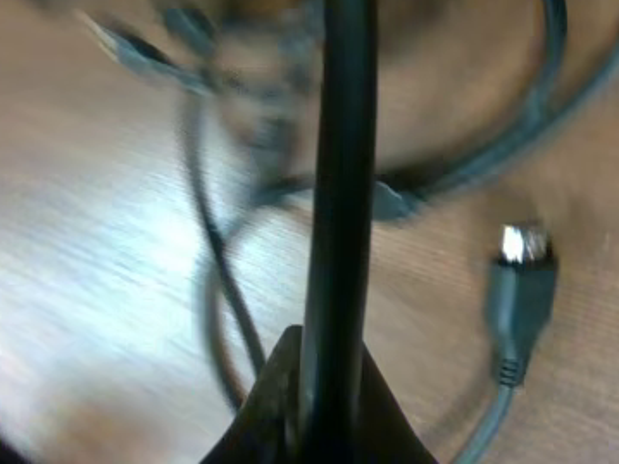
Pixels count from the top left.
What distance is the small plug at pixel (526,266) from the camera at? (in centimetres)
~16.8 cm
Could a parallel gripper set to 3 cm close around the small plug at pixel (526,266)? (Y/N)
Y
